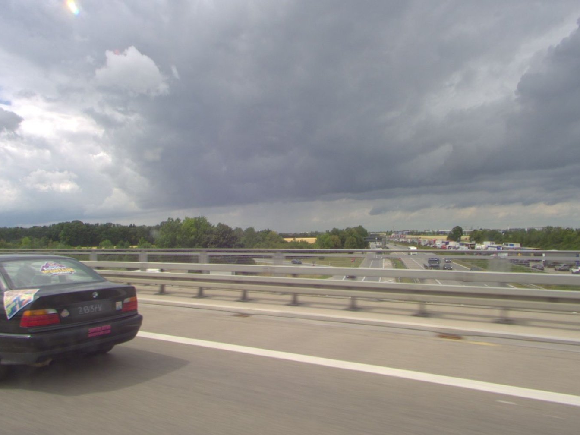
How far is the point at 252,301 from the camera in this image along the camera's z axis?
32.3 ft

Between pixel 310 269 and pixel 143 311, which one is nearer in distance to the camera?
pixel 143 311

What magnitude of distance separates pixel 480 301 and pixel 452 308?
4.44 ft

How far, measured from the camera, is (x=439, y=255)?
8.99m

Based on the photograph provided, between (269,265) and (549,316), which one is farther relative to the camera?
(269,265)

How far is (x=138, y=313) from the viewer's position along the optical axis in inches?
175

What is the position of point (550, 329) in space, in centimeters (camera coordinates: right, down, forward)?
(415, 173, 708)

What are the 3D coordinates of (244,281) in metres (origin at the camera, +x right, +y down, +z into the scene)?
(-1.06, 1.41, 9.64)

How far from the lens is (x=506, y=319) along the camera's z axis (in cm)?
759

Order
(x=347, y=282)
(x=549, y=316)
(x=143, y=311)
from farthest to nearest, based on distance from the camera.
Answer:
(x=347, y=282), (x=549, y=316), (x=143, y=311)

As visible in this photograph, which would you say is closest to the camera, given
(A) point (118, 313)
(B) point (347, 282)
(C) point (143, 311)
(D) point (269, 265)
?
(A) point (118, 313)

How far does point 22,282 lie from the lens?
186 inches

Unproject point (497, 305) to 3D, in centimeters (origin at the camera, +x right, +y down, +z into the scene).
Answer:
(340, 140, 725)

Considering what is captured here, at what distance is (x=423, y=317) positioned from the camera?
7.86 meters

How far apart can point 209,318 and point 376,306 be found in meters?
3.48

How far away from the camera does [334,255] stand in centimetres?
997

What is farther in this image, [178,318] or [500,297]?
[178,318]

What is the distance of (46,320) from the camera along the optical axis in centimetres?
373

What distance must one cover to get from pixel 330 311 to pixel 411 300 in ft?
5.27

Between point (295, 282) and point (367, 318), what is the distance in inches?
69.5

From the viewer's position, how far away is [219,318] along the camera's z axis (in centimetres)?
828

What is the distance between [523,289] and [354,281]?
3.05 m

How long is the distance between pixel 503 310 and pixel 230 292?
6.32 m
